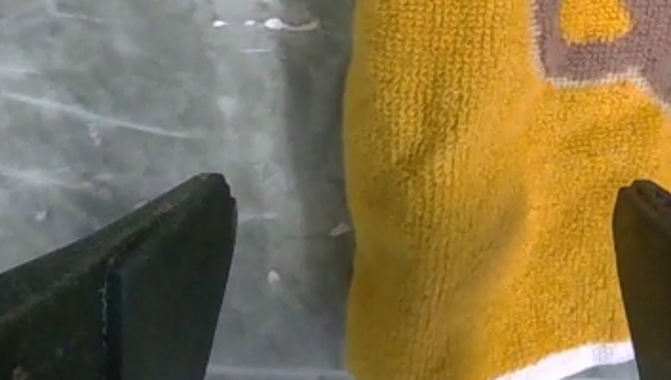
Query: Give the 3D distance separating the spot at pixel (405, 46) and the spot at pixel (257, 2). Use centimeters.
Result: About 3.5 centimeters
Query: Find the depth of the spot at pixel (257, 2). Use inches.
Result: About 6.3 inches
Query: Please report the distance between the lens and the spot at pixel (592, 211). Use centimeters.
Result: About 17.9 centimeters
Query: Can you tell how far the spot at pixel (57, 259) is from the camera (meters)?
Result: About 0.108 meters
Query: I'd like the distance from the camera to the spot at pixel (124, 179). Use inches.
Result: About 6.6 inches
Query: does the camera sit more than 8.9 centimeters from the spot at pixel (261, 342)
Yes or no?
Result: Yes
